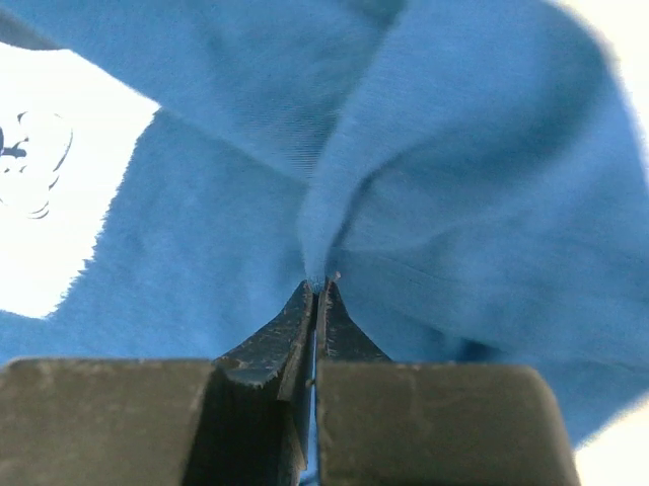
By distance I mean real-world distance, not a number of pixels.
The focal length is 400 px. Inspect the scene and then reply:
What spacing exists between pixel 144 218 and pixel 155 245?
1.2cm

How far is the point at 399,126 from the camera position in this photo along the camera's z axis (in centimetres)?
12.5

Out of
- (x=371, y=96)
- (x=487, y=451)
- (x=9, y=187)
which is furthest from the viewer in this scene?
(x=9, y=187)

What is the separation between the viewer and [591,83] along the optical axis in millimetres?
125

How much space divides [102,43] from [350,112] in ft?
0.270

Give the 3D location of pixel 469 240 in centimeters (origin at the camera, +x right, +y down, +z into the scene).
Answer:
(4.9, 0.0, 14.4)

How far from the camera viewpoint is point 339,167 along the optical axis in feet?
0.426

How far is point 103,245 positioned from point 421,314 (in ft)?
0.429

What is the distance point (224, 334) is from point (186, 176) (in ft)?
0.227

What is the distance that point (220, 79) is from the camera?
0.130 m

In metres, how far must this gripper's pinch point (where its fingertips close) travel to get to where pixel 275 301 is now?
0.024

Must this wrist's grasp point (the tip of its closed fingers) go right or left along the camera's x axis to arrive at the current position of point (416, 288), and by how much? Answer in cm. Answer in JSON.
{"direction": "right", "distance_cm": 3.7}

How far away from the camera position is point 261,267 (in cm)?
16.0

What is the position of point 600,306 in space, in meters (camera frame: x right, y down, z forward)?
(0.101, 0.025, 0.148)

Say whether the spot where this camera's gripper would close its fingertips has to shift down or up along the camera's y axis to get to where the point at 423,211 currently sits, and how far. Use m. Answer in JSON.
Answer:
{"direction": "up", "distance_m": 0.029}

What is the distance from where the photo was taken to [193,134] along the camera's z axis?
14.5 centimetres

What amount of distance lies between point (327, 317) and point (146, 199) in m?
0.093

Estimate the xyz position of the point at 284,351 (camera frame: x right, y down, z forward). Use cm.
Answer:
(-1.0, 2.3, 8.2)

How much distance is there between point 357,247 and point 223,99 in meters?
0.068

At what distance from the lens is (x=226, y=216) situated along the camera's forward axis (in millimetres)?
154

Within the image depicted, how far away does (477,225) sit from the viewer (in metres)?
0.141

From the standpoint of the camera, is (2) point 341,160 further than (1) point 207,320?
No

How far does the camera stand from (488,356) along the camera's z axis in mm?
161

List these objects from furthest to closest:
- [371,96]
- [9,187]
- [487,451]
[9,187]
[371,96]
[487,451]

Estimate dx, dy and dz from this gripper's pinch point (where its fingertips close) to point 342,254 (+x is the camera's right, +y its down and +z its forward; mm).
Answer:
(9, -13, -1)

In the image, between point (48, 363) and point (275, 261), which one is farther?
point (275, 261)

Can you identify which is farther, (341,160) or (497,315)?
(497,315)
